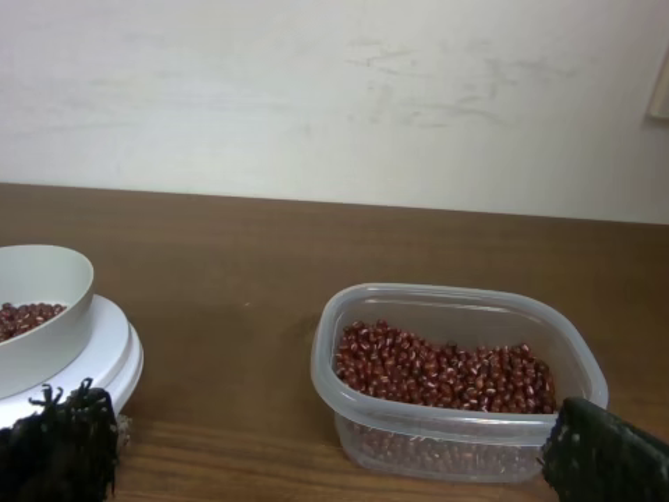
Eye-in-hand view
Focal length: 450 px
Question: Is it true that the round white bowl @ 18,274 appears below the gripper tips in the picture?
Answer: No.

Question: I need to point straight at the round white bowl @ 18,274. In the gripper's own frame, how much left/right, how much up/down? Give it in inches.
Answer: Move 9.1 in to the left and 3.1 in down.

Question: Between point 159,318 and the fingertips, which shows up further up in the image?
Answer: In the image, point 159,318 appears further up.

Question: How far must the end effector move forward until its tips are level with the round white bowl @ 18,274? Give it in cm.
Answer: Around 21.2 cm forward.

